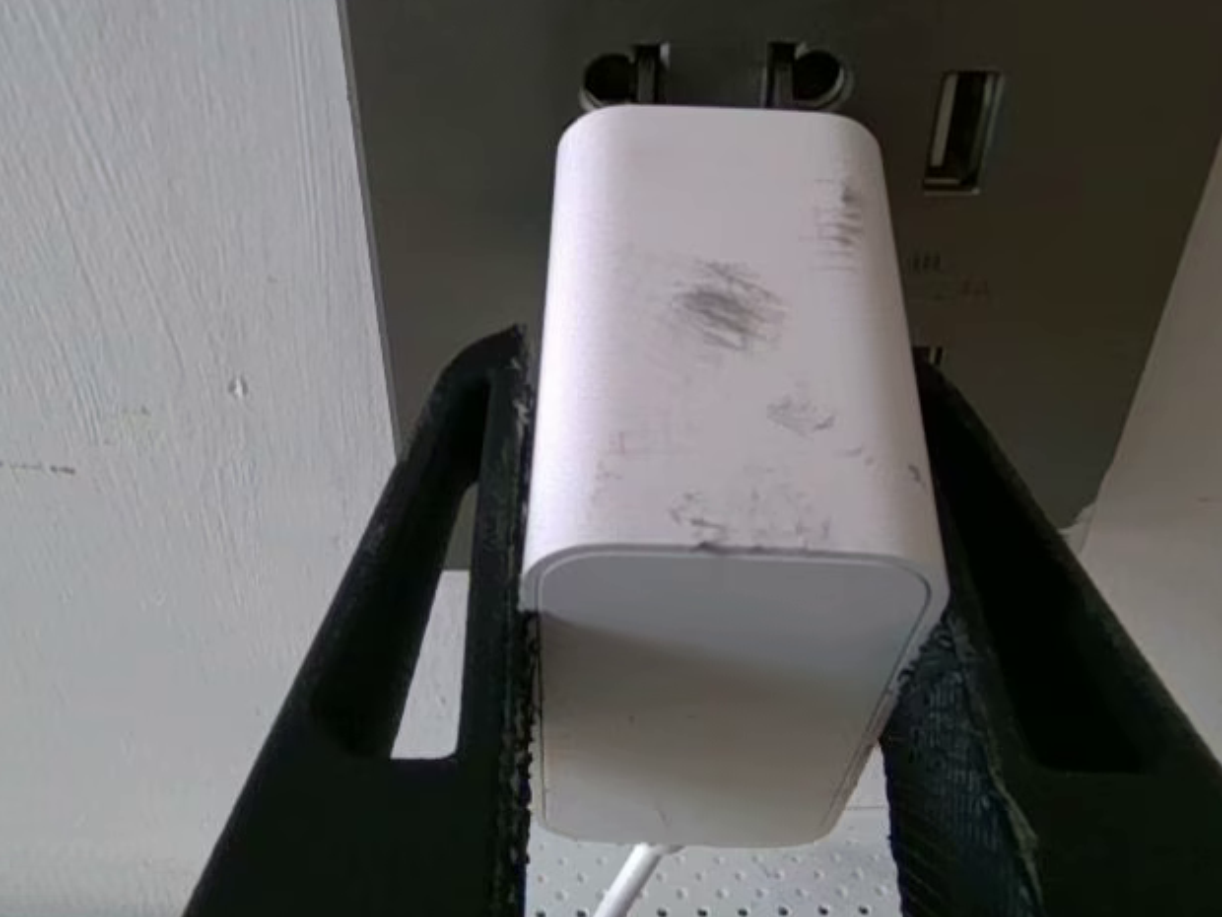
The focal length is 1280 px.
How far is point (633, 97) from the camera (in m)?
0.132
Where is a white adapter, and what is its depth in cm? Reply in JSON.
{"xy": [730, 521], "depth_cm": 9.0}
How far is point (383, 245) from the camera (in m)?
0.143
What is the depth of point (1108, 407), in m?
0.159
